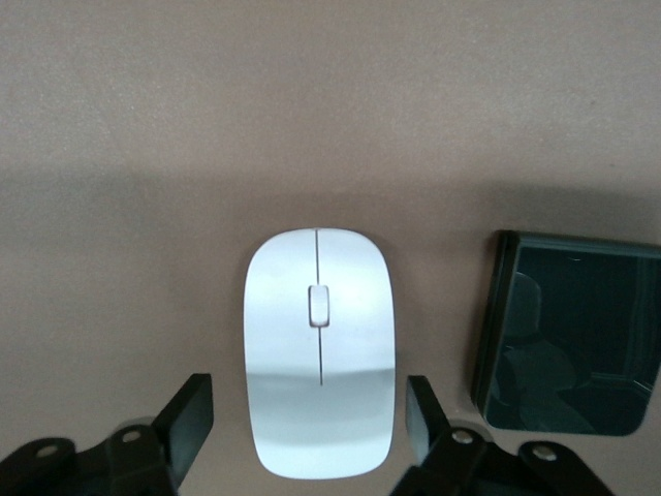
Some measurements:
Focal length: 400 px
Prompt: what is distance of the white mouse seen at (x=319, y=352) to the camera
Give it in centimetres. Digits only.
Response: 14.6

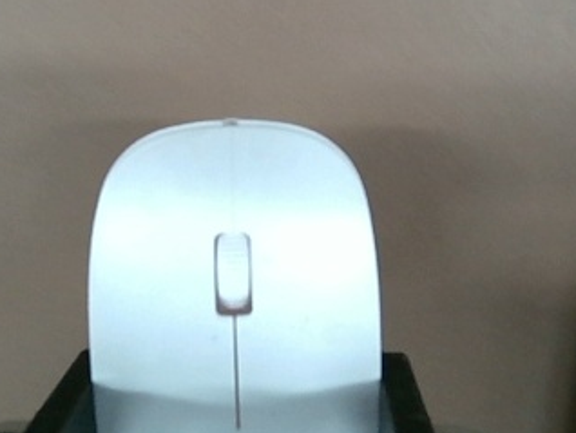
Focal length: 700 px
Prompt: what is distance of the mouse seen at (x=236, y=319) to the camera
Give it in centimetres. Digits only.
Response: 14.0

